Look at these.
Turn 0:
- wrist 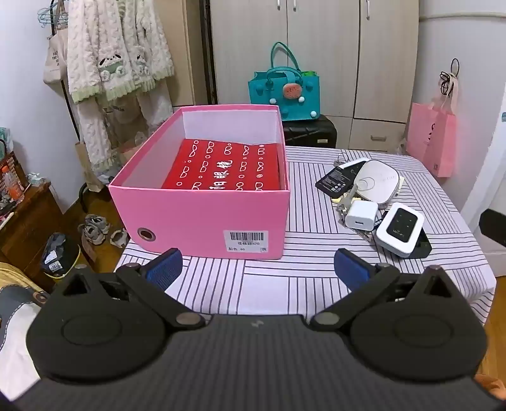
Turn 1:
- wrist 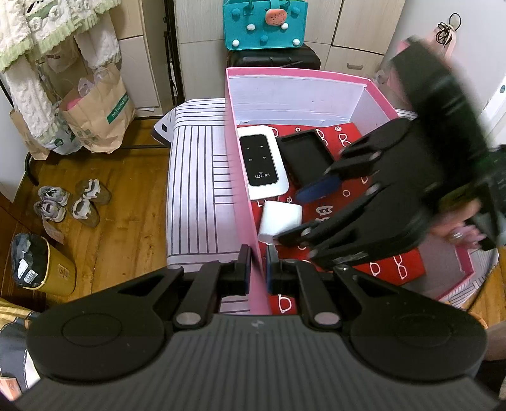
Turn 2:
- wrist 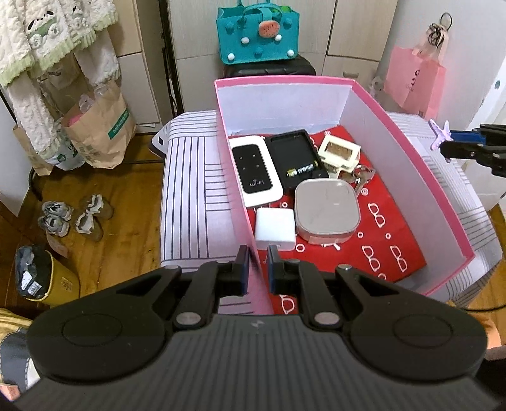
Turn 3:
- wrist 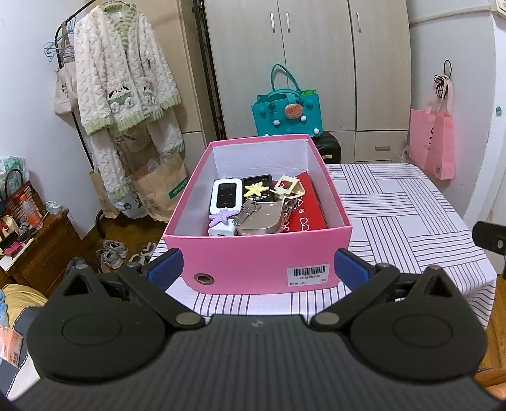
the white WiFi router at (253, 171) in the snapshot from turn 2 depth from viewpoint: 0.292 m
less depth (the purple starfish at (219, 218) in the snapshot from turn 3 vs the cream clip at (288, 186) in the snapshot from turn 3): the purple starfish
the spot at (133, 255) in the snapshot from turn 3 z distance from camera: 1.253 m
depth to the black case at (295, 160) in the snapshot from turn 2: 0.306 m
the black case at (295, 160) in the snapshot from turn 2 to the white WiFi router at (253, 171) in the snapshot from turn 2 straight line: 0.059 m
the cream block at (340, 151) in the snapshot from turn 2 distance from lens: 0.309 m
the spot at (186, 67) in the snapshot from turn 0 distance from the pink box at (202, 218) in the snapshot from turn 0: 1.180 m
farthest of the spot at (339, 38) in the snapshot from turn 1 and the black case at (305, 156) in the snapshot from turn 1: the spot at (339, 38) in the snapshot from turn 1
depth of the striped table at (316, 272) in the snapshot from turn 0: 0.279 m
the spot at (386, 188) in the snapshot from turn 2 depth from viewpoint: 0.284 m
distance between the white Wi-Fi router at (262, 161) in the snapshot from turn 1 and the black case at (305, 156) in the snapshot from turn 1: 0.059 m
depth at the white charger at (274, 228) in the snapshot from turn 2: 0.244 m
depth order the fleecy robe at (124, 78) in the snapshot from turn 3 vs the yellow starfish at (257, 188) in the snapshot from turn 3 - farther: the fleecy robe
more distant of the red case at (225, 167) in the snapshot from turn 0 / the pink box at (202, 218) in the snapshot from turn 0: the red case
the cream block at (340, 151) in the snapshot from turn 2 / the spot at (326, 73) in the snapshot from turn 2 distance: 0.990 m
